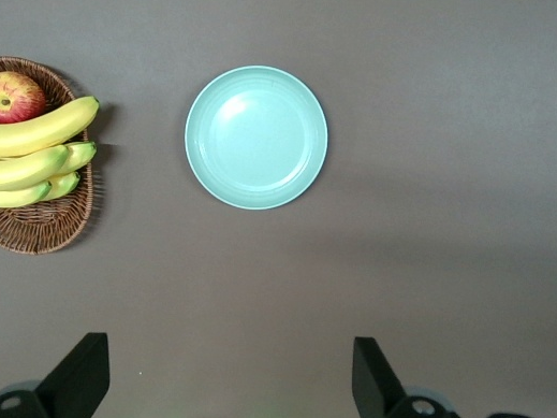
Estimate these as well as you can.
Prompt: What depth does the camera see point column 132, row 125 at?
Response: about 23.2 inches

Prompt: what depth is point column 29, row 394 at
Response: about 4.2 inches

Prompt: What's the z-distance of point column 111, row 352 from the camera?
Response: about 26.3 inches

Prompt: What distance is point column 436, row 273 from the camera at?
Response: about 25.5 inches

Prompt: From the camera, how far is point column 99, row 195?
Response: about 24.1 inches

